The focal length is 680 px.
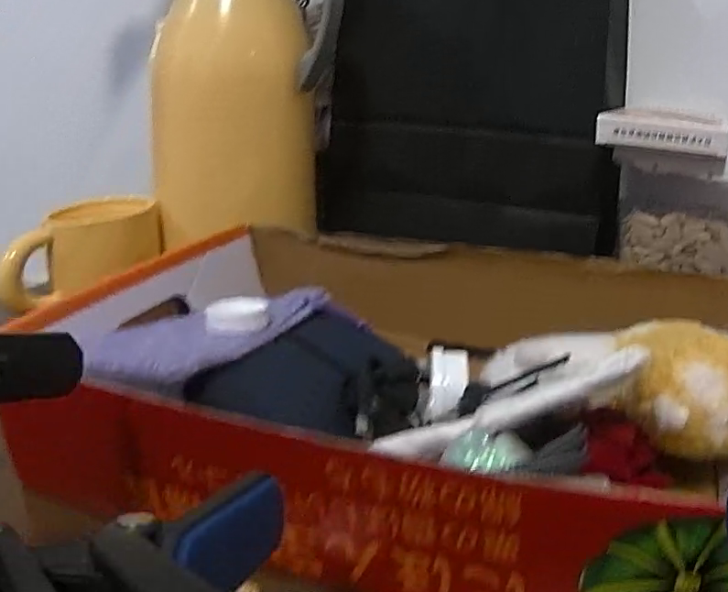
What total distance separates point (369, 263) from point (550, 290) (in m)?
0.12

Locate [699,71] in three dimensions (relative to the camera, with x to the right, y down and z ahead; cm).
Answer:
(30.1, -21.4, 55.1)

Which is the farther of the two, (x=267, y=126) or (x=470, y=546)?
(x=267, y=126)

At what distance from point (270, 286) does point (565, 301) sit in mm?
200

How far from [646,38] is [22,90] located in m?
0.97

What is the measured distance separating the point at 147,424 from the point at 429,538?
10.4 cm

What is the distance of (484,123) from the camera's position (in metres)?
0.55

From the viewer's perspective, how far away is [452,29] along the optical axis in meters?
0.55

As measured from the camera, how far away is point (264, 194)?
1.734 ft

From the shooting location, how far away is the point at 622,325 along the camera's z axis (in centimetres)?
37.3

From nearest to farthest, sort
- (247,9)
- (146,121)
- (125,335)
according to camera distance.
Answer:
(125,335) < (247,9) < (146,121)

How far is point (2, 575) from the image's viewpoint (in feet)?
0.25

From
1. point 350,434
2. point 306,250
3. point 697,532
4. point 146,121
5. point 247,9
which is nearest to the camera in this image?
point 697,532

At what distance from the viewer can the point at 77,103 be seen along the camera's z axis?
3.130ft

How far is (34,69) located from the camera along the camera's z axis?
39.03 inches

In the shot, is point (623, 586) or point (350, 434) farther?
point (350, 434)

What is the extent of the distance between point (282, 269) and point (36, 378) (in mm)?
283

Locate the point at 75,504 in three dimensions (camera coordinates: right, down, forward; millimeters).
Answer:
(-131, 88, 273)

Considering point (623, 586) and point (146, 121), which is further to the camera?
point (146, 121)

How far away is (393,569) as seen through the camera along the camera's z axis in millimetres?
204

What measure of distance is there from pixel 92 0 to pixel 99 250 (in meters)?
0.61

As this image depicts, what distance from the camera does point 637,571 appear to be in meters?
0.17

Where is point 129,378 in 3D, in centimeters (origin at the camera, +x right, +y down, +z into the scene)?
(-9.4, 3.1, 25.9)
